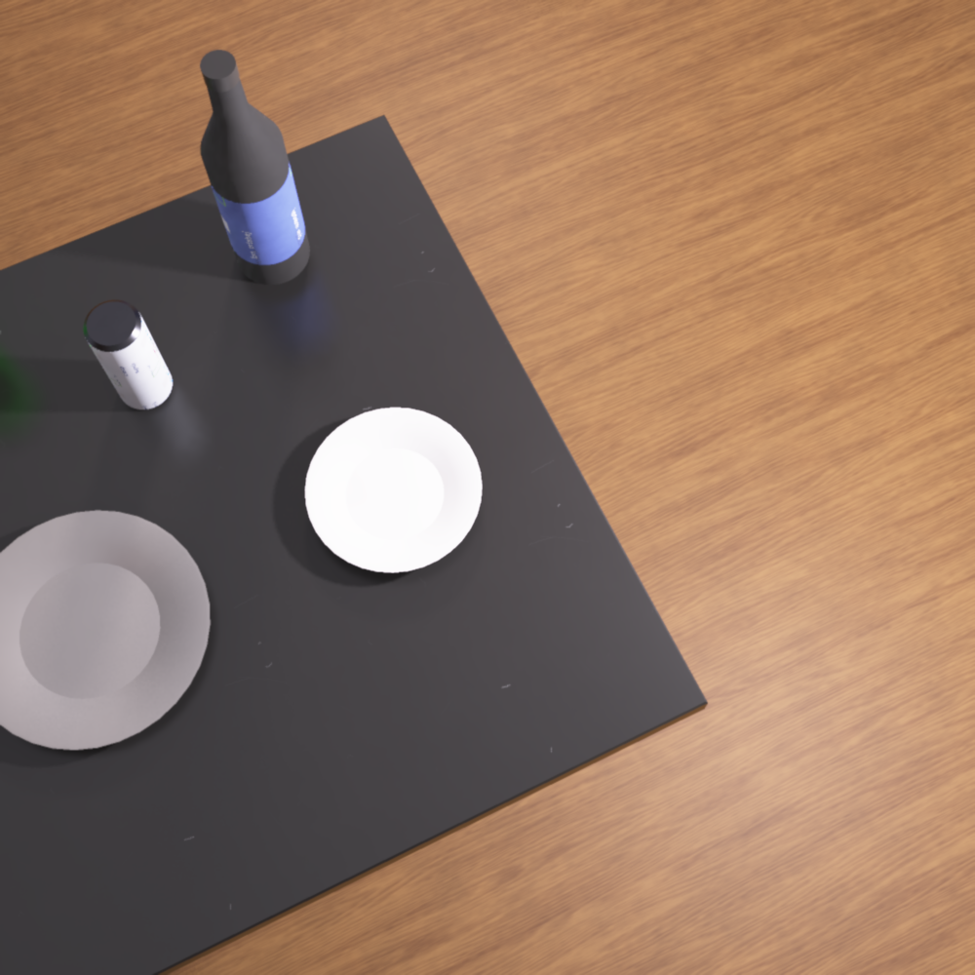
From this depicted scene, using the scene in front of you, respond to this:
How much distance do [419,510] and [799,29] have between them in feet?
4.736

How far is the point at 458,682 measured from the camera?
127.5cm

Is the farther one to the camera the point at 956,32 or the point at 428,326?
the point at 956,32

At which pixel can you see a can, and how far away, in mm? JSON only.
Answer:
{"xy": [128, 354], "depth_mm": 1270}

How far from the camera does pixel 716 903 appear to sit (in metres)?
1.856

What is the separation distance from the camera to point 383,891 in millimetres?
1866

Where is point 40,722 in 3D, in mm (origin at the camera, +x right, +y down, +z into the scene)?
(-401, 211, 1253)

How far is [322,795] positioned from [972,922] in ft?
3.406

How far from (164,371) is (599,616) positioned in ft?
1.575

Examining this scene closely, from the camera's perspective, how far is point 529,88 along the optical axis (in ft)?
7.665

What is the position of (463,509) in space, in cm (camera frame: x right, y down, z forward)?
(-2.3, 2.1, 132.2)

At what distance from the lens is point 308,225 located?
1453mm

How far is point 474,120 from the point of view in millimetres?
2314

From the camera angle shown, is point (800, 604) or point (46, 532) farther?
point (800, 604)

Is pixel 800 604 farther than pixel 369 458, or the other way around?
pixel 800 604

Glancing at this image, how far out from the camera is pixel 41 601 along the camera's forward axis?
1.303 meters

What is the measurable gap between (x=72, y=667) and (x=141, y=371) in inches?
11.04

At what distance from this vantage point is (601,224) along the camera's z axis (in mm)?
2239

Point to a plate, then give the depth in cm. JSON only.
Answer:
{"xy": [393, 489], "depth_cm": 134.1}
